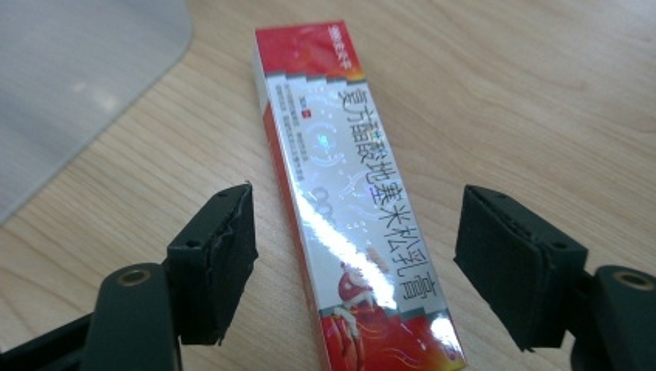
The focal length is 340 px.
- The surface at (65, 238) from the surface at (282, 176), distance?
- 8.3cm.
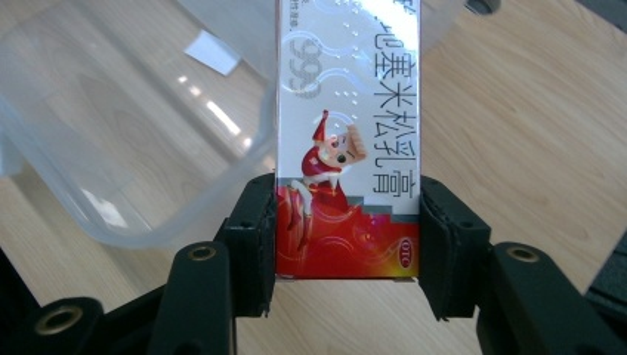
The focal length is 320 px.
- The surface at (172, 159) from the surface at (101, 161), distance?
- 6.1cm.
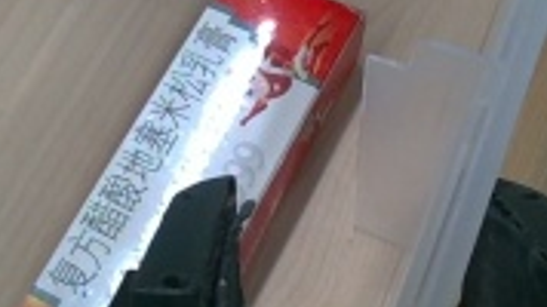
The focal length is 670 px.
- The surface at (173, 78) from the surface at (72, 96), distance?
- 4.9cm.
